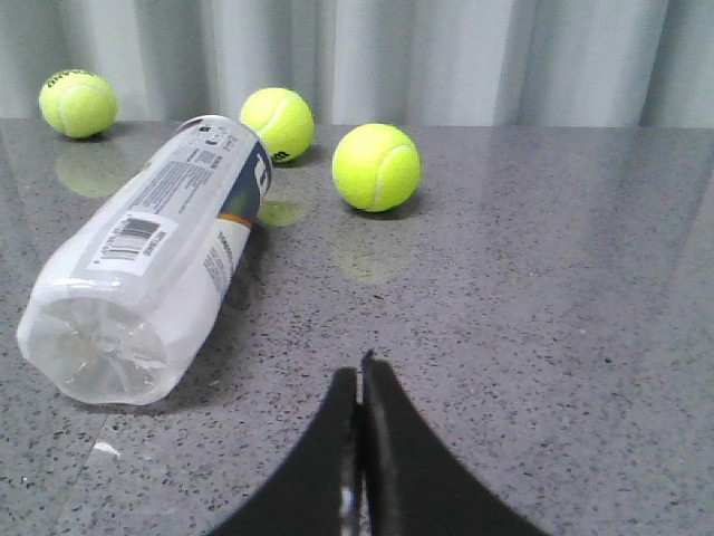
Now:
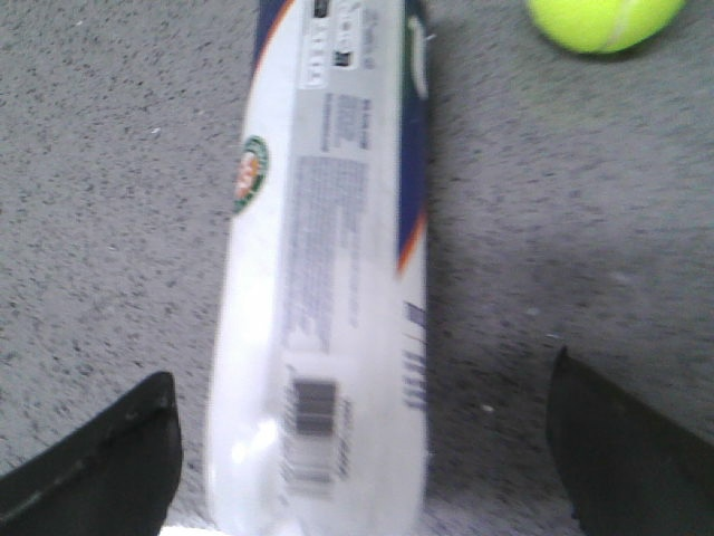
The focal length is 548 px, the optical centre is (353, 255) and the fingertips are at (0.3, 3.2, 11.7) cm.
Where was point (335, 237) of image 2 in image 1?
[181, 184]
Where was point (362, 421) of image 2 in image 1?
[170, 241]
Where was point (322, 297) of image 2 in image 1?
[162, 198]
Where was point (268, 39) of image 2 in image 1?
[168, 138]
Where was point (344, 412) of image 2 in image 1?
[159, 234]
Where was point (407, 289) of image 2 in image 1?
[224, 229]
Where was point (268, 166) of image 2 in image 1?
[148, 166]
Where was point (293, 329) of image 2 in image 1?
[137, 204]
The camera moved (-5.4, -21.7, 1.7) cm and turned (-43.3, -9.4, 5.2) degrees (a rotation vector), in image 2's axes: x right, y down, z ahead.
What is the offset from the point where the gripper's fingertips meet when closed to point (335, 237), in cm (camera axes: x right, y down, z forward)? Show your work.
Match in image 1: (181, 184)
Lens distortion: small
With the camera's turn undone = (181, 184) rotated by (43.3, 9.4, -5.2) degrees = (184, -365)
Disparity in y = -365 - 237 = -602 px
Pixels from centre = -365 - 255 = -620 px
Depth = (focal length * move down - pixels from centre * move ahead) / disparity = (548 * (-21.7) - (-620) * 1.7) / (-602) = (-11891.6 - (-1054)) / (-602) = -10837.6 / (-602) = 18.0 cm
Right of the camera = (x - centre x) * depth / focal length = (335 - 353) * 18.0 / 548 = -0.6 cm
Down from the camera = (y - centre y) * depth / focal length = (237 - 255) * 18.0 / 548 = -0.6 cm
Offset = (right, down, depth) - fingertips = (-0.6, -0.6, 18.0) - (0.3, 3.2, 11.7) = (-0.9, -3.8, 6.3) cm
If I closed now, would that point be between the fingertips? no
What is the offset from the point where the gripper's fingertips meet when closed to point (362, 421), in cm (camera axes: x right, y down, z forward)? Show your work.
Match in image 1: (170, 241)
Lens distortion: small
With the camera's turn undone = (170, 241) rotated by (43.3, 9.4, -5.2) degrees = (197, -250)
Disparity in y = -250 - 421 = -671 px
Pixels from centre = -250 - 255 = -505 px
Depth = (focal length * move down - pixels from centre * move ahead) / disparity = (548 * (-21.7) - (-505) * 1.7) / (-671) = (-11891.6 - (-858.5)) / (-671) = -11033.1 / (-671) = 16.4 cm
Right of the camera = (x - centre x) * depth / focal length = (362 - 353) * 16.4 / 548 = 0.3 cm
Down from the camera = (y - centre y) * depth / focal length = (421 - 255) * 16.4 / 548 = 5.0 cm
Offset = (right, down, depth) - fingertips = (0.3, 5.0, 16.4) - (0.3, 3.2, 11.7) = (0.0, 1.8, 4.7) cm
If I closed now, would that point be between the fingertips? no
